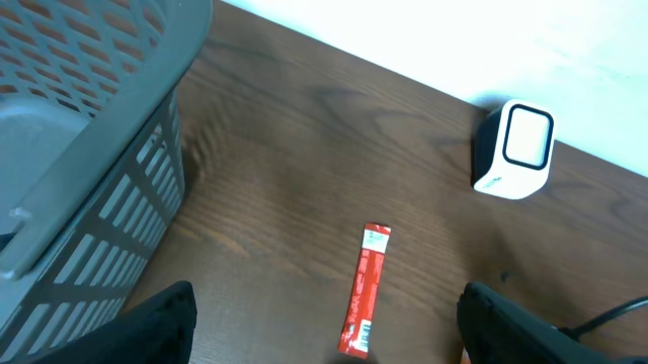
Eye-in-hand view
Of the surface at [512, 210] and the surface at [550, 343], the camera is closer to the surface at [550, 343].
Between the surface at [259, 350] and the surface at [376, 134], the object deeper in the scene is the surface at [376, 134].
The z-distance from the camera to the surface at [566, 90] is 49 cm.
